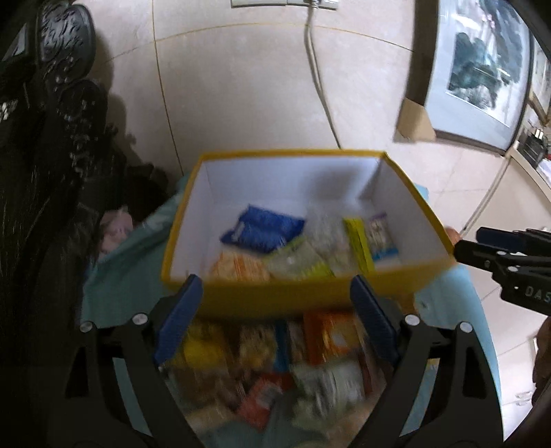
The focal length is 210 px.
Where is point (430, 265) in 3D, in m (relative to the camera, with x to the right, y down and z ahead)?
(0.164, 0.049, 0.176)

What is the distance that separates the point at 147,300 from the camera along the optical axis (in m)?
0.264

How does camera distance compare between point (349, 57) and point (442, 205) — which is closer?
point (349, 57)

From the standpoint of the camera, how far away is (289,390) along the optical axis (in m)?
0.178

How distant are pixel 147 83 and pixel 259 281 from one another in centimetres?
36.7

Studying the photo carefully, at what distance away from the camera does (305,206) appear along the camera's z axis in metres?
0.394

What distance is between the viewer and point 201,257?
0.293m

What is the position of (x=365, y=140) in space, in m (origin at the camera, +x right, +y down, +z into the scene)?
(0.198, -0.174, 0.411)

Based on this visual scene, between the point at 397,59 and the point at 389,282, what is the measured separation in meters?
0.406

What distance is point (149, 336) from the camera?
6.2 centimetres

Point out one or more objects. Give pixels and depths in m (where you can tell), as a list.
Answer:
- cable [318, 79]
- yellow box [303, 298]: 0.192 m
- green-and-clear bag [297, 261]
- yellow stick pack [360, 243]: 0.291 m

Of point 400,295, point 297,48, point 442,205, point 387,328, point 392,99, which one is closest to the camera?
point 387,328

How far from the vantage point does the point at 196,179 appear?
294 millimetres

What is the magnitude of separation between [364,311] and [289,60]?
0.363 m

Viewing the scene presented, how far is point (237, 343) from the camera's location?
0.719 feet

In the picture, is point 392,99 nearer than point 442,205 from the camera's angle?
Yes

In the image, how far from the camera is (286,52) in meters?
0.268

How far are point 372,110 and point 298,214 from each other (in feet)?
0.875
